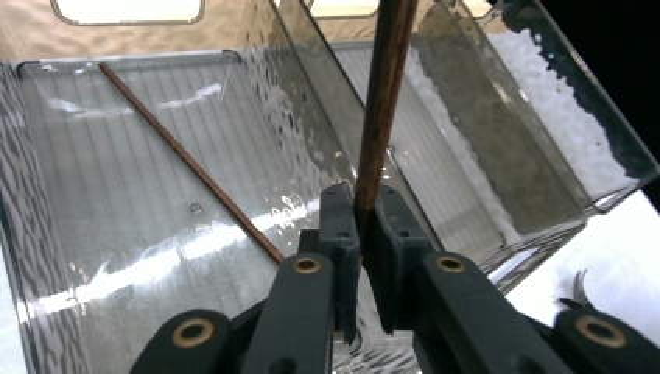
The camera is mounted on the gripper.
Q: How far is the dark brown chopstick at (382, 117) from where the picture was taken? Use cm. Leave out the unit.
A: 7.3
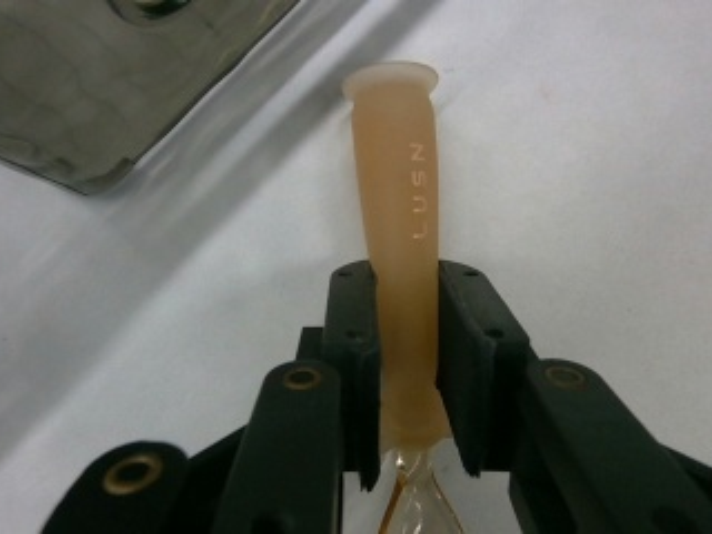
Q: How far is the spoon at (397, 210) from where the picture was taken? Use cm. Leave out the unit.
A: 8.5
